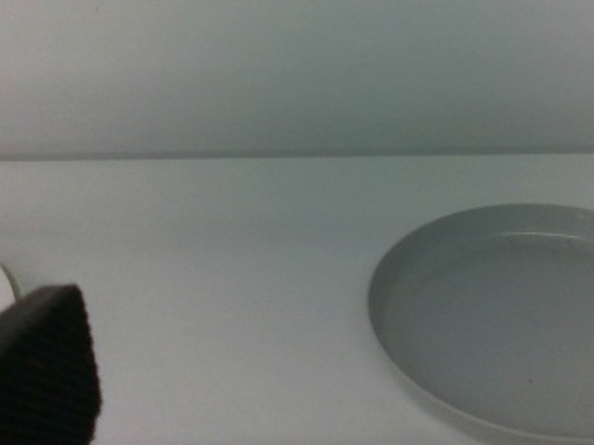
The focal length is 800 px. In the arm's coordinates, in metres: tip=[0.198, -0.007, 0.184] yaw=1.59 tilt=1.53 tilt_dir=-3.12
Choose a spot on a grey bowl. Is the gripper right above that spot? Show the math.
Grey bowl: at (557, 321)
Where the gripper would land: below the picture
Offset right in the picture ≈ 0.091 m
Offset up in the picture ≈ 0.270 m
Picture right, in the arm's axes = (cos(yaw), sin(yaw)) = (cos(1.59), sin(1.59)) = (-0.019, 1.000)
Picture up, in the arm's axes = (-sin(yaw), cos(yaw)) = (-1.000, -0.019)
Move = offset right × picture right + offset up × picture up = 0.091 × (-0.019, 1.000) + 0.270 × (-1.000, -0.019) = (-0.272, 0.086) m
New position = tip + move = (0.198, -0.007) + (-0.272, 0.086) = (-0.074, 0.079) m
Length of the move = √((-0.272)² + 0.086²) = 0.285 m
Lined up (within 0.02 m)? 0.285 ≥ 0.02, so no
